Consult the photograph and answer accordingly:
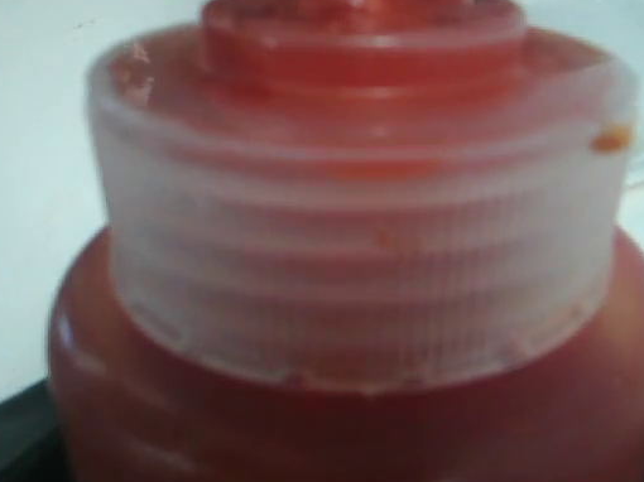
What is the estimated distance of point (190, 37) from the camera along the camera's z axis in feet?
1.430

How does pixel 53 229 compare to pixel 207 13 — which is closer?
pixel 53 229

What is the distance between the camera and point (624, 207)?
0.289 meters

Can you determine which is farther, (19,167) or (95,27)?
(95,27)

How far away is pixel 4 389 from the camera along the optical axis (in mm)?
251

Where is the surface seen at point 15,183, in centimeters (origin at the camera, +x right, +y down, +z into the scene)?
(-16.1, -3.1, 33.5)

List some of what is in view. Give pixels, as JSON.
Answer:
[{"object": "bottle", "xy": [359, 241]}]

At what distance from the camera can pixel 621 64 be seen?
0.359m

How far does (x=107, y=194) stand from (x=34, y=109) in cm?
9.3

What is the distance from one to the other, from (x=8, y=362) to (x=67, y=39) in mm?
266

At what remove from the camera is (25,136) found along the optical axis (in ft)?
1.194

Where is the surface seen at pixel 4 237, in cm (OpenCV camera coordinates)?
(-15.3, -0.2, 30.9)

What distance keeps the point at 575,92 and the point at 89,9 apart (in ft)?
1.155

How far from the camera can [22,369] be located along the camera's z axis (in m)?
0.256

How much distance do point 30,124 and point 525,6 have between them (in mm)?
324

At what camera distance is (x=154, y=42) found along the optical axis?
439 mm

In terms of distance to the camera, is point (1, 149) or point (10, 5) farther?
point (10, 5)

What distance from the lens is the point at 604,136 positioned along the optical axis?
322mm
